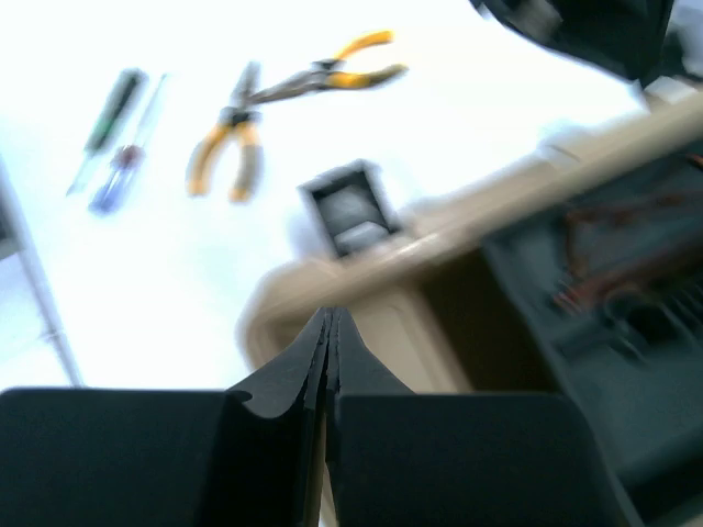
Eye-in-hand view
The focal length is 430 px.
Is my hand nearer to the green screwdriver at (110, 115) or to the pliers at (236, 115)?
the pliers
